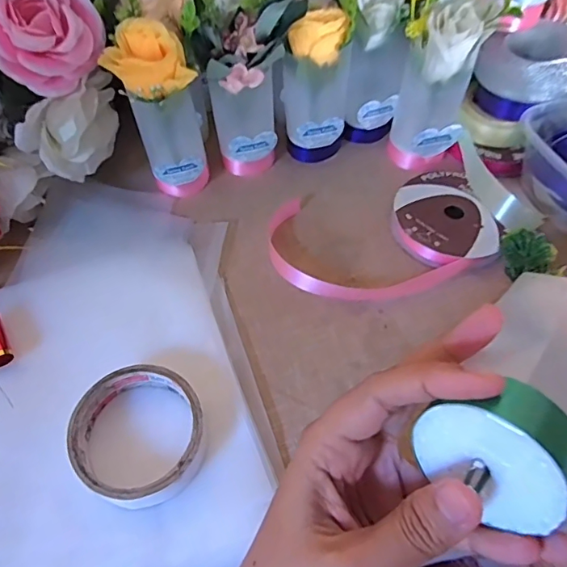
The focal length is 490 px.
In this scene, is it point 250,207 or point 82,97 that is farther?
point 250,207

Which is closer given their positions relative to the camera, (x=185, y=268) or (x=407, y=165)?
(x=185, y=268)

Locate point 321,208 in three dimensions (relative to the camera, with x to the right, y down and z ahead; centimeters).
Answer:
(3.3, -6.8, 44.7)

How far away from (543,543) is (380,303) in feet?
0.729

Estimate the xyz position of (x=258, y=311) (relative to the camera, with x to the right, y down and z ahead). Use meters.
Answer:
(-0.021, 0.022, 0.387)

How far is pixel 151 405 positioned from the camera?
0.339 metres

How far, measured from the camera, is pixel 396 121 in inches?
18.04

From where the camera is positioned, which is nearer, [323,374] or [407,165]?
[323,374]

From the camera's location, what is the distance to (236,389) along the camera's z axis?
341mm

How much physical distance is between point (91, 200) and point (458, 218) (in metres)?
0.326

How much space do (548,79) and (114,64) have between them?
13.37 inches

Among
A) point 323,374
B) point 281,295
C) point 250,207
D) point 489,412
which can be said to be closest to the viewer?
point 489,412

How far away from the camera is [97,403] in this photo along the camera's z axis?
1.067 feet

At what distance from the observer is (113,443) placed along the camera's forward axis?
321mm

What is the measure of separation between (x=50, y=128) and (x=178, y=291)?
17.7cm

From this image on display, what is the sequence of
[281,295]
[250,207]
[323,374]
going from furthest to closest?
[250,207]
[281,295]
[323,374]

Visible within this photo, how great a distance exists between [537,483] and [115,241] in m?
0.356

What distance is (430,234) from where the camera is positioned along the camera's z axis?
0.408 meters

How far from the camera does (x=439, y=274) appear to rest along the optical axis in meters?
0.410

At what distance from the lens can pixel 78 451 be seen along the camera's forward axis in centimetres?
29.8

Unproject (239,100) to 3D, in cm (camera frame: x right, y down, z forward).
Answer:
(-4.0, -16.1, 42.6)

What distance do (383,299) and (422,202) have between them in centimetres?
9.6

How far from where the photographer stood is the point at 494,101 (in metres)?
0.459
